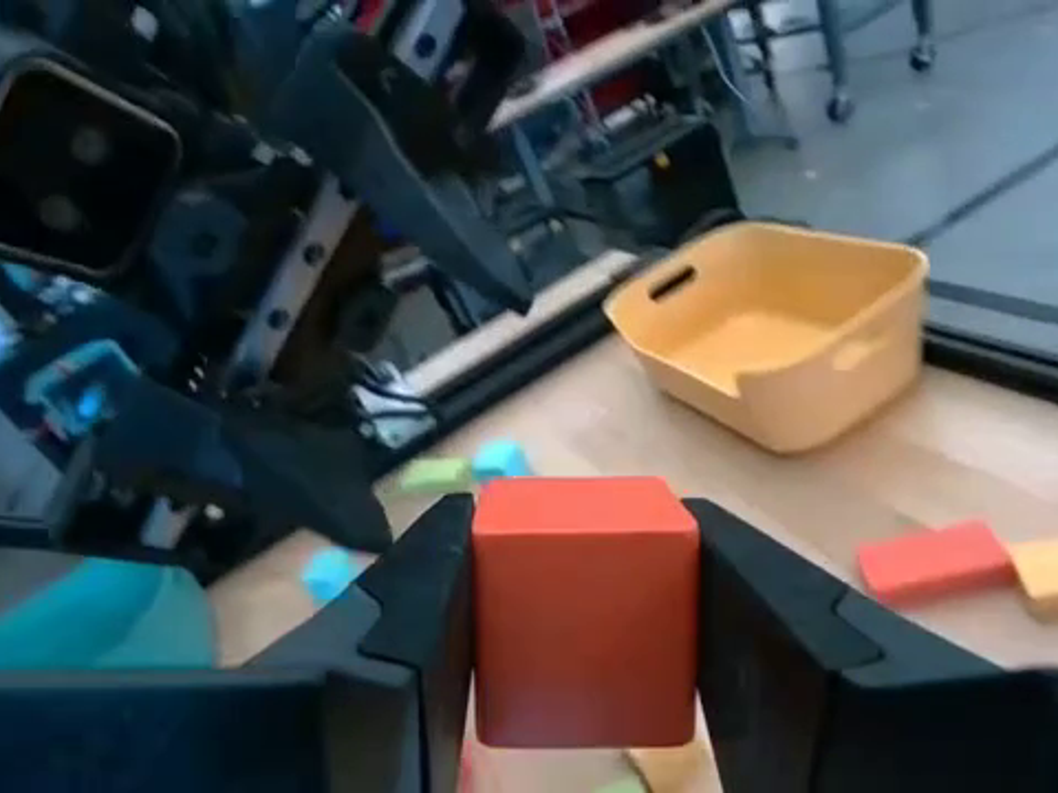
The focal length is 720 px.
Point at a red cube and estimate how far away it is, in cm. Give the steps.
Location: (583, 600)
Edges: (586, 479), (586, 747)
Size in pixels = 747 - 479 = 268 px
Real size ≈ 3.8 cm
Depth = focal length × real size / size in pixels = 720 × 3.8 / 268 = 10.2 cm
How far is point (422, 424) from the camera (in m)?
0.658
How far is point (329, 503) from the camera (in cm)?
15.7
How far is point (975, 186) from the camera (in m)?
2.312
